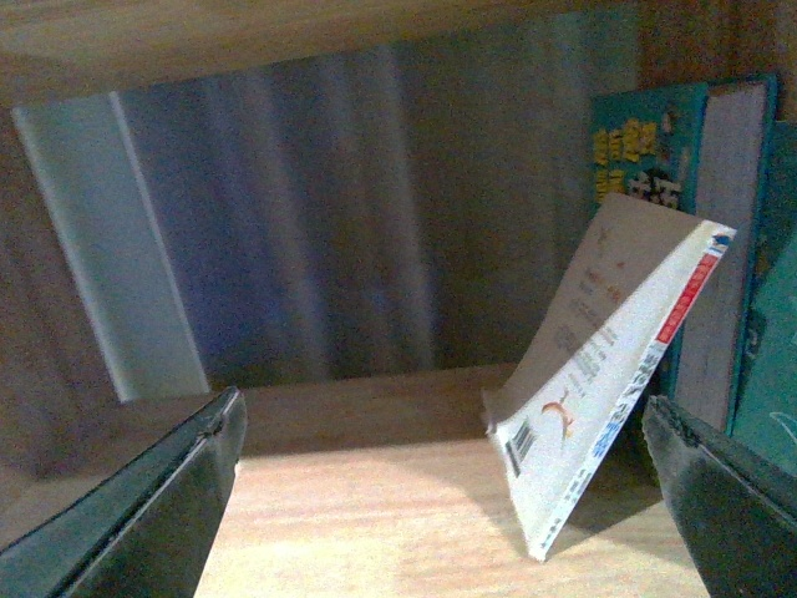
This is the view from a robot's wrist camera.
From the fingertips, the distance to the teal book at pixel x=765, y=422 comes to 27 cm.
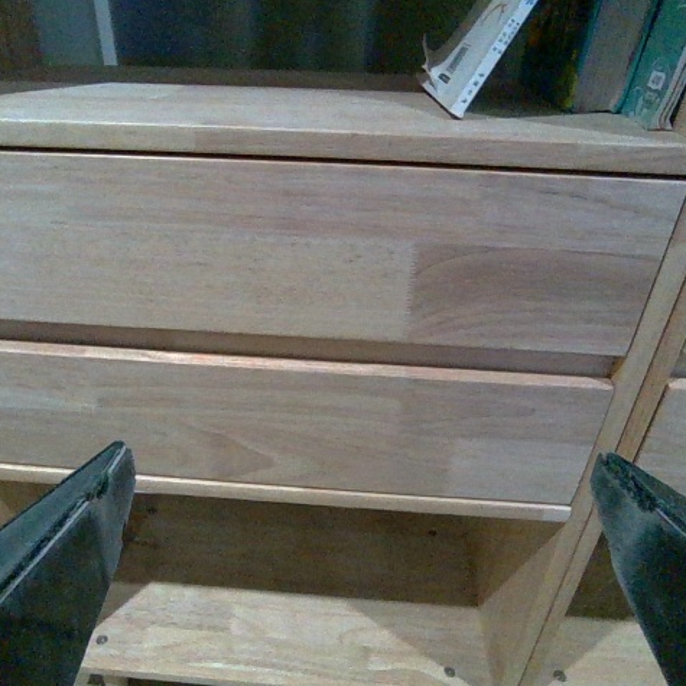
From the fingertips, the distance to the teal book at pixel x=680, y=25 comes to 41 cm.
